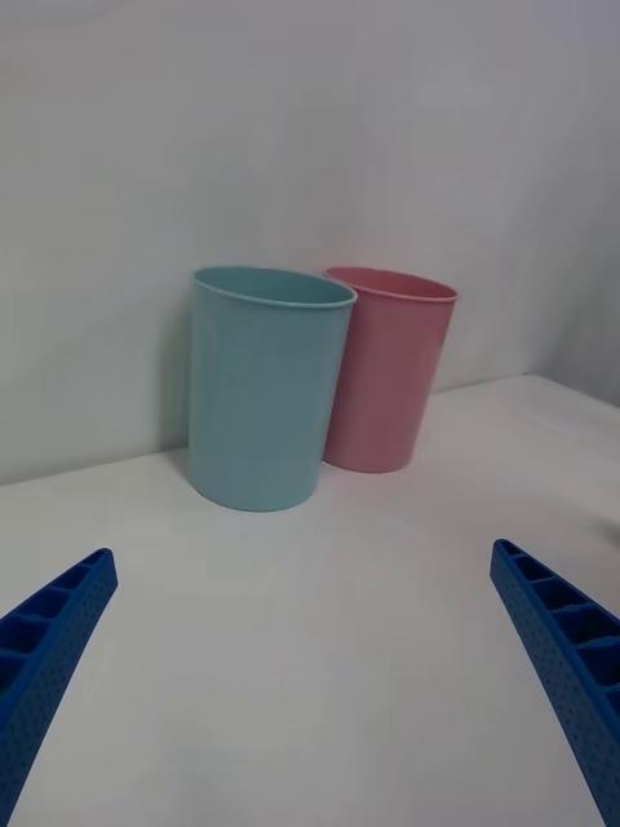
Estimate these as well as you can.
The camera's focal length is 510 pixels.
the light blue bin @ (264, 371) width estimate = 139 millimeters
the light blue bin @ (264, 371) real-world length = 268 millimeters
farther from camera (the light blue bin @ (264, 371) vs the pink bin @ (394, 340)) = the pink bin
